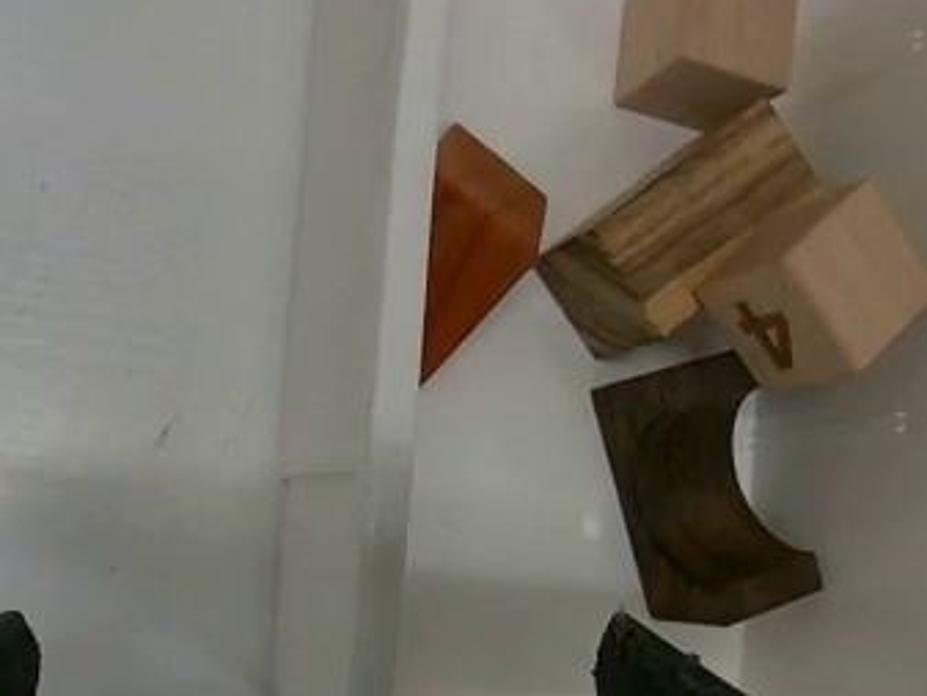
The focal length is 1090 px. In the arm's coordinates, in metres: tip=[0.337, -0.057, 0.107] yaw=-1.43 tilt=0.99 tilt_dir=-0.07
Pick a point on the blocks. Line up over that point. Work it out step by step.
Blocks: pixel (705, 28)
Spot straight below the gripper: (194, 616)
Offset right in the image ≈ 0.107 m
Offset up in the image ≈ 0.134 m
Image right, in the arm's axes = (cos(yaw), sin(yaw)) = (cos(-1.43), sin(-1.43)) = (0.140, -0.990)
Image up, in the arm's axes = (-sin(yaw), cos(yaw)) = (0.990, 0.140)
Move = offset right × image right + offset up × image up = 0.107 × (0.140, -0.990) + 0.134 × (0.990, 0.140) = (0.148, -0.087) m
Target = tip + move = (0.337, -0.057) + (0.148, -0.087) = (0.485, -0.144) m
Distance to move = √(0.148² + (-0.087)²) = 0.172 m
Lined up to begin with (within 0.02 m)? 0.172 ≥ 0.02, so no
